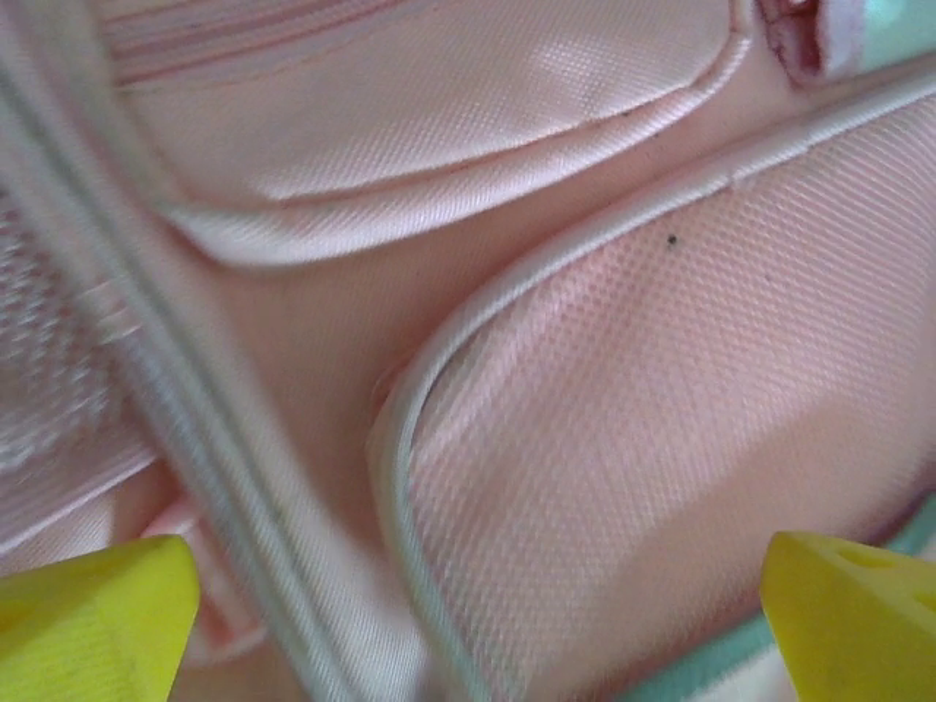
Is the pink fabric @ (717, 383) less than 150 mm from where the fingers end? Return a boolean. true
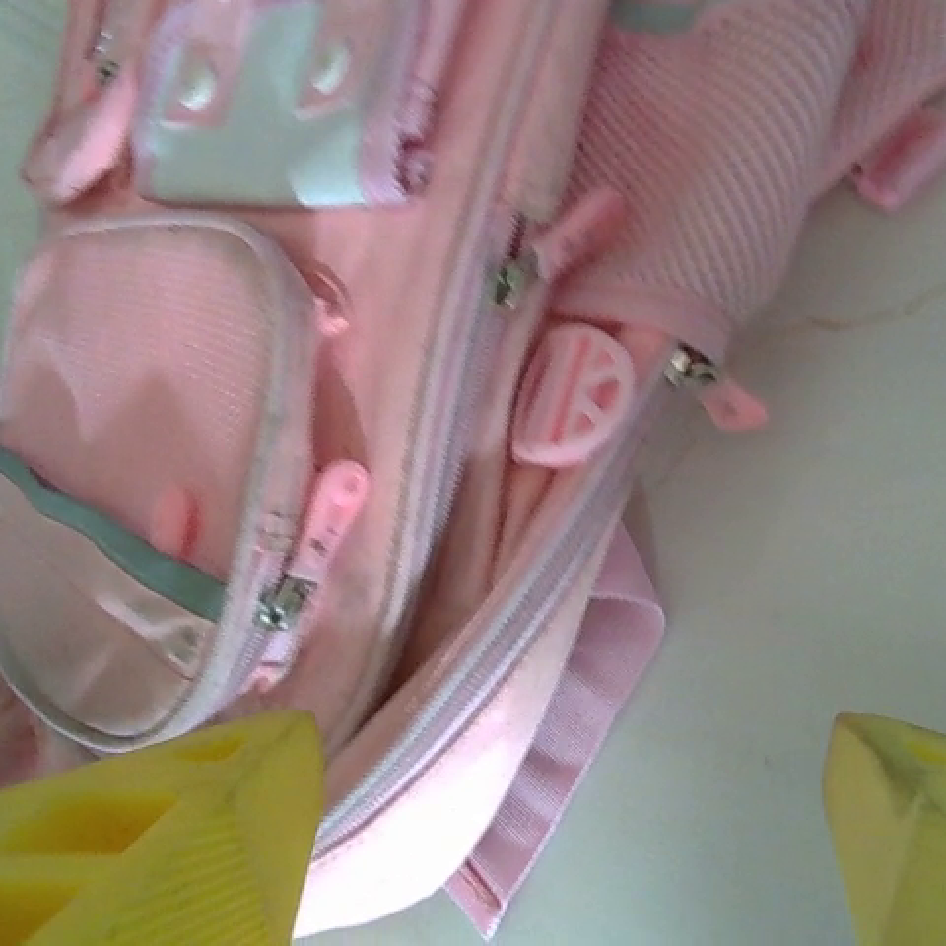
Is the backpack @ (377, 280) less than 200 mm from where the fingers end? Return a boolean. true
